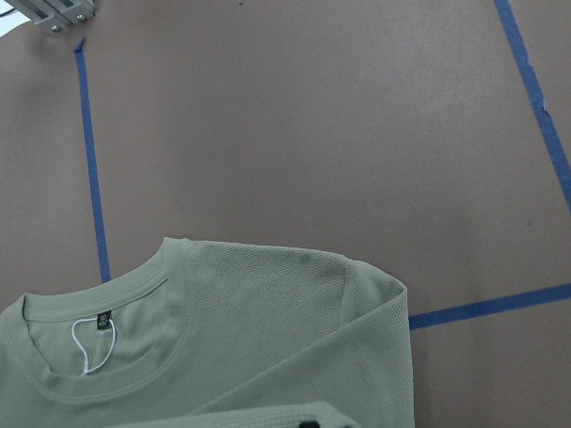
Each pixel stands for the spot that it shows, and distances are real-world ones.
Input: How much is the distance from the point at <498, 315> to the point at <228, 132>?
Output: 26.9 cm
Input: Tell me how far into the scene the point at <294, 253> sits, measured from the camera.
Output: 35.8 cm
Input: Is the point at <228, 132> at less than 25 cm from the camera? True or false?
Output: false
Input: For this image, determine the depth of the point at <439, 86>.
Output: 35.5 cm
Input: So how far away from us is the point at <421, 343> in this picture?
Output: 32.7 cm
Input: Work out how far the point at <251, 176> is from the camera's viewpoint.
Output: 38.6 cm
